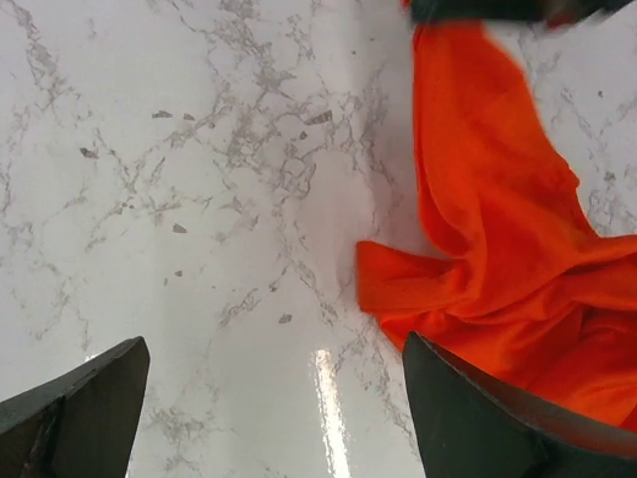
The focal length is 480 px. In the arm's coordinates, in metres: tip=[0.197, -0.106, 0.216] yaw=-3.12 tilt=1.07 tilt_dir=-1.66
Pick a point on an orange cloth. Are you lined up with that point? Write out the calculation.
Orange cloth: pixel (550, 305)
Where the gripper would land if it went straight down: (222, 365)
Offset right in the image ≈ 0.245 m
Offset up in the image ≈ 0.044 m
Image right, in the arm's axes = (cos(yaw), sin(yaw)) = (cos(-3.12), sin(-3.12)) = (-1.000, -0.022)
Image up, in the arm's axes = (-sin(yaw), cos(yaw)) = (0.022, -1.000)
Move = offset right × image right + offset up × image up = 0.245 × (-1.000, -0.022) + 0.044 × (0.022, -1.000) = (-0.244, -0.049) m
Target = tip + move = (0.197, -0.106) + (-0.244, -0.049) = (-0.047, -0.155) m
Length of the move = √((-0.244)² + (-0.049)²) = 0.249 m
Lined up (within 0.02 m)? 0.249 ≥ 0.02, so no
